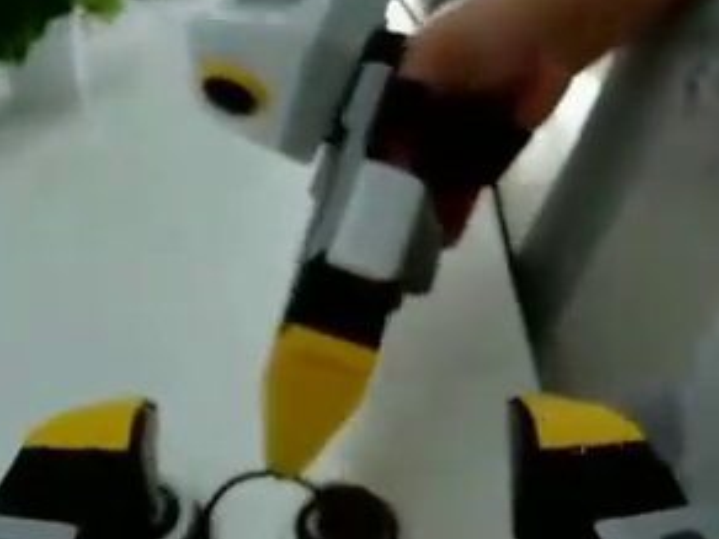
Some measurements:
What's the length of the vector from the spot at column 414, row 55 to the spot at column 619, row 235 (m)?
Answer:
approximately 0.148m
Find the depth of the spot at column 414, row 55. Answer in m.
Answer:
approximately 0.183m
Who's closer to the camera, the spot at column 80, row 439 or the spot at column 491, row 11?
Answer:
the spot at column 80, row 439
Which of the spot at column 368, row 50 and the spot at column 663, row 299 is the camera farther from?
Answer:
the spot at column 663, row 299
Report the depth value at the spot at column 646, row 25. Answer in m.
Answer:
approximately 0.209m
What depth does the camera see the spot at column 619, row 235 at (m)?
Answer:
approximately 0.251m
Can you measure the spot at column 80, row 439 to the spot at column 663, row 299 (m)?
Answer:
approximately 0.230m
